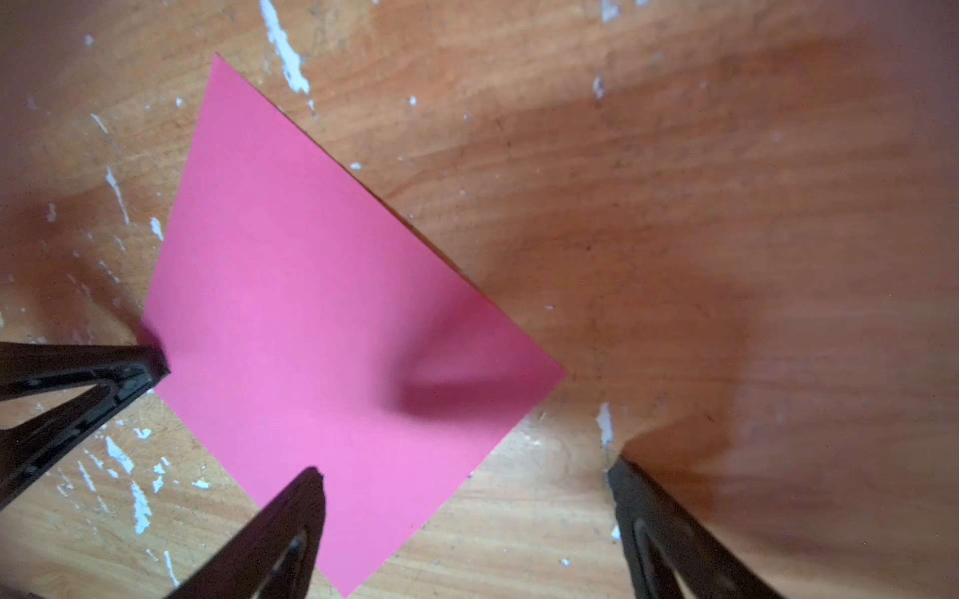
**Question:** find the forward offset of the pink paper located at <347, 365> from the fingertips along the gripper's axis
Reply in plain English.
**Answer:** Depth-wise, along the approach, the pink paper located at <347, 365> lies in front of the fingers by 1.3 in.

**Question:** With depth held fixed, what translation aligns the gripper with the pink paper located at <347, 365>? Reply in plain English.
**Answer:** To center the pink paper located at <347, 365> on the tool axis, the gripper moves 1.7 in to the left and 0.5 in up.

